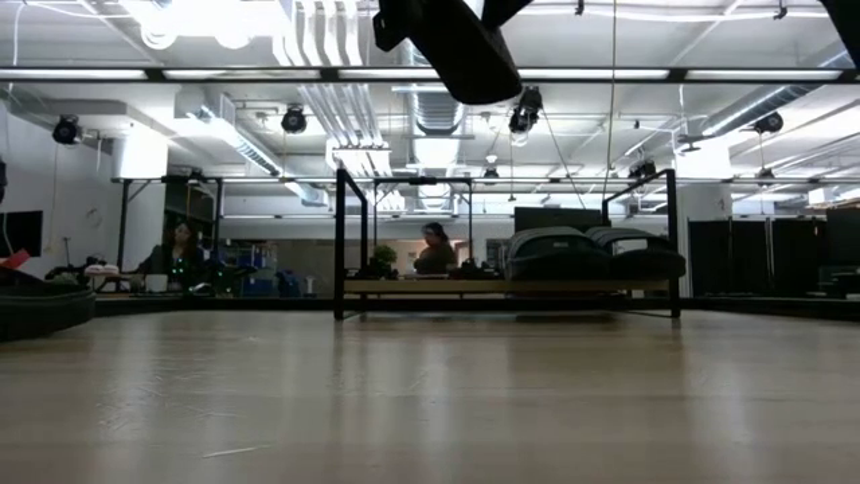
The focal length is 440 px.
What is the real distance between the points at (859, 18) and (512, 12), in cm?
37.1
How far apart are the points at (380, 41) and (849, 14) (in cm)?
44.3
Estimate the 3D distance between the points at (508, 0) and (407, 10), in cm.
21.1
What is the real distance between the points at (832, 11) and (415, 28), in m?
0.406
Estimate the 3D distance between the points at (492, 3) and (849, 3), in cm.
37.4
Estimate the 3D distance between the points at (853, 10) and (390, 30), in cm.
43.0
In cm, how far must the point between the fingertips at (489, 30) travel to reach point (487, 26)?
1.6
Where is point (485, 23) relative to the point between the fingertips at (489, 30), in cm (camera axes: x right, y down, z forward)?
-0.8, -0.2, -1.6
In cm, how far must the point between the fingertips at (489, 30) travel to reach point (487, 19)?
2.3
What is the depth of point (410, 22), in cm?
43.9
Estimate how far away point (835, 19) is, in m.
0.425
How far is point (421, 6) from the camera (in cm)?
43.2
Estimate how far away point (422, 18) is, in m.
0.437
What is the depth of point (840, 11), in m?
0.416
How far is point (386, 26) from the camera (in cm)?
44.3
